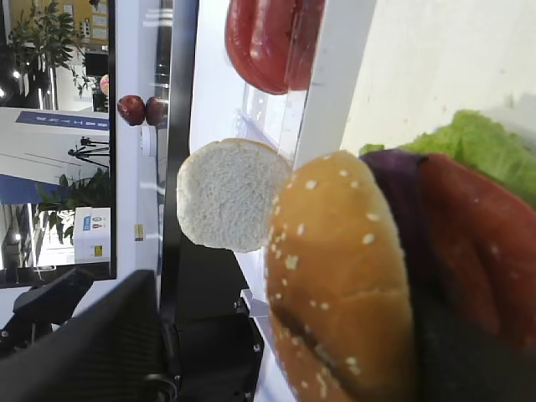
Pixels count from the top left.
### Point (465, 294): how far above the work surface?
Its height is 0.038 m.

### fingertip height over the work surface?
I'd estimate 0.086 m.

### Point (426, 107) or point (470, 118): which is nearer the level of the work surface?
It's point (426, 107).

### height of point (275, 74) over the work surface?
Its height is 0.034 m.

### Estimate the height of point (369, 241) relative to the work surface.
It's 0.074 m up.

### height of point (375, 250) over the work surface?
Its height is 0.073 m.

